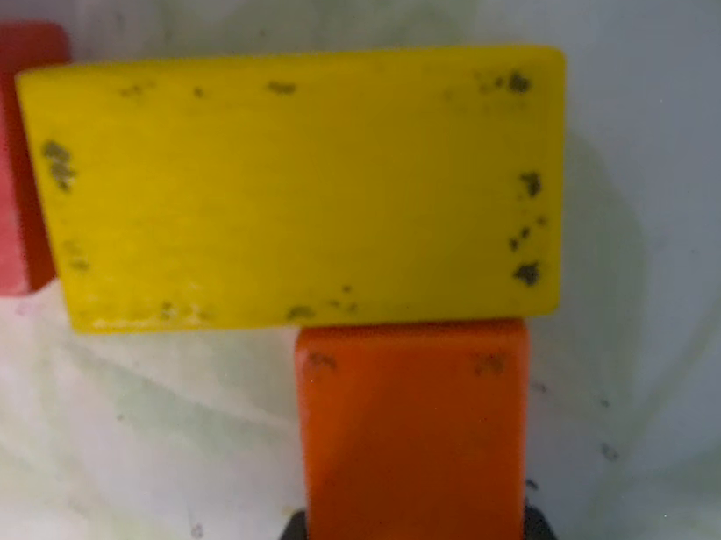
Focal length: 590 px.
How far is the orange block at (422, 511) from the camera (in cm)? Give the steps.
True size ≈ 2.7 cm
Endpoints: (308, 511), (523, 511)
Size in the image = 523 − 308 = 215 px
Distance = focal length × true size ÷ size in the image = 590 × 2.7 ÷ 215 = 7.4 cm
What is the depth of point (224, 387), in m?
0.090
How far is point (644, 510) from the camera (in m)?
0.096
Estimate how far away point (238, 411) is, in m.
0.091
